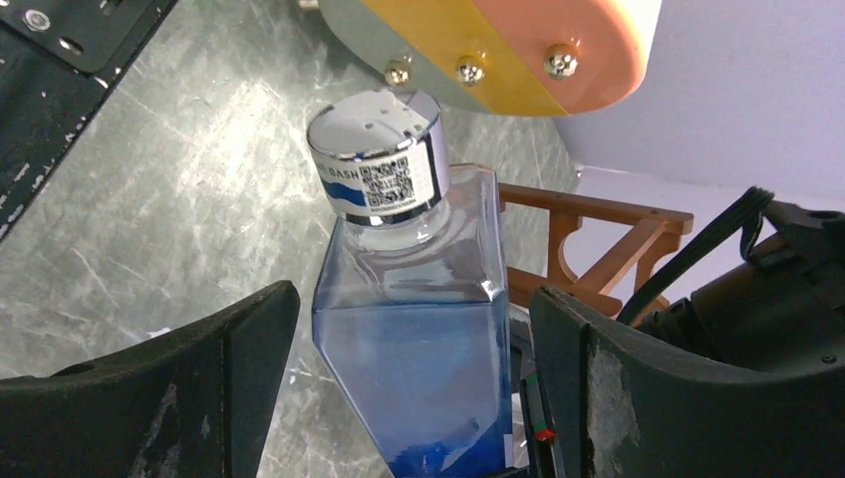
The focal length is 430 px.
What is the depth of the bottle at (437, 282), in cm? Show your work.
Actual span ≈ 5.2 cm
Edges: (316, 287), (505, 280)
Span in the image = √((505 − 316)² + (287 − 280)²) = 189 px
Depth = focal length × actual span ÷ span in the image = 430 × 5.2 ÷ 189 = 11.8 cm
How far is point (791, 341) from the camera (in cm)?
15.4
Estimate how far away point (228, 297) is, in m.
0.366
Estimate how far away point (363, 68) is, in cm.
41.9
